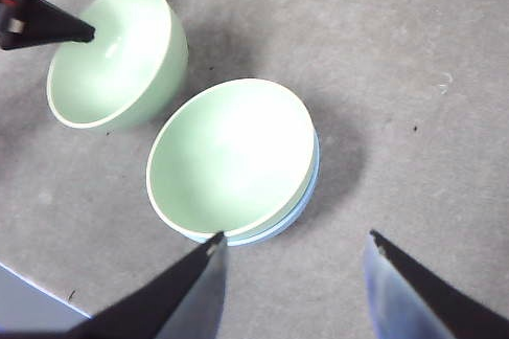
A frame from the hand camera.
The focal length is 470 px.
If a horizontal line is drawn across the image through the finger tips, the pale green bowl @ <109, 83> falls above it.
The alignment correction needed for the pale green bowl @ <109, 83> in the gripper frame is 7.3 inches to the left and 1.3 inches down.
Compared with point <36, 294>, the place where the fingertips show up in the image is higher.
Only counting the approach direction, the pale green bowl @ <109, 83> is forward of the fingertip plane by 13.7 inches.
